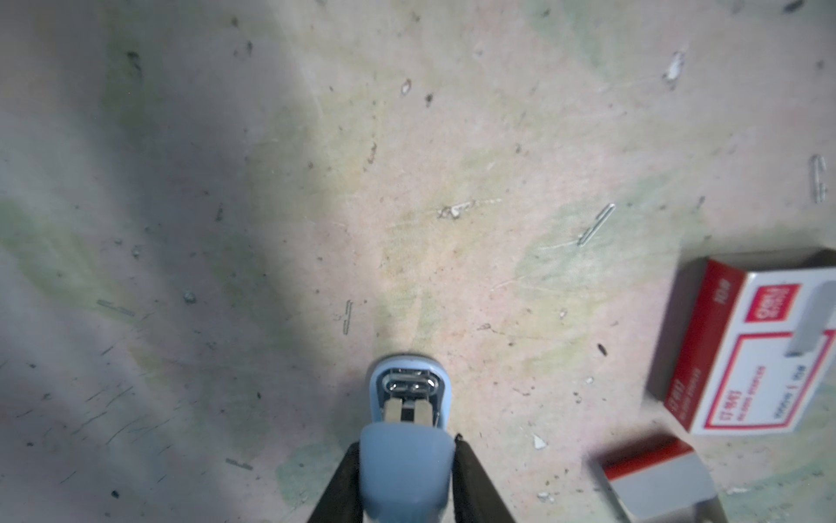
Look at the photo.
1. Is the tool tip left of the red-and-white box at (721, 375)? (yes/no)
Yes
